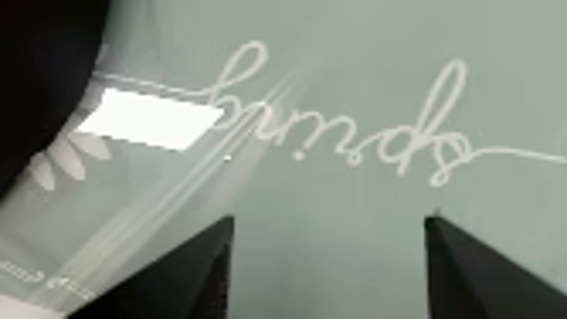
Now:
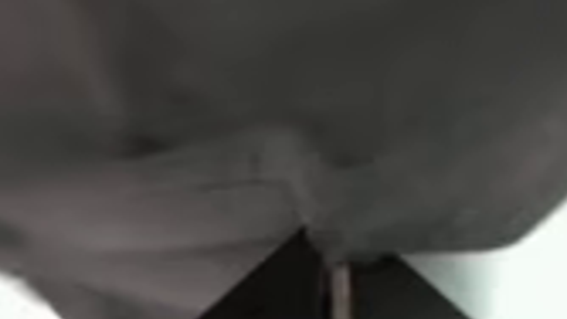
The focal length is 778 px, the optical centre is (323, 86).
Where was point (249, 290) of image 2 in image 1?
on the gripper
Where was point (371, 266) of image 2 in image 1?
on the gripper
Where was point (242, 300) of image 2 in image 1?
on the gripper
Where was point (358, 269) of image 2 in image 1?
on the gripper
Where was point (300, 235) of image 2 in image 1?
on the gripper
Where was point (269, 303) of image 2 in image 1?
on the gripper
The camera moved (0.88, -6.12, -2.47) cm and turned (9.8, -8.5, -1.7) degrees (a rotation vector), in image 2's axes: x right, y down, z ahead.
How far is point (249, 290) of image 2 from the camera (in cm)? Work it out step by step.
Match in image 1: it moves with the camera, so can't triangulate
Estimated depth ≈ 14.7 cm
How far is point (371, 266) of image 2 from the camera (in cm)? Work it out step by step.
Match in image 1: it moves with the camera, so can't triangulate
Estimated depth ≈ 15.8 cm
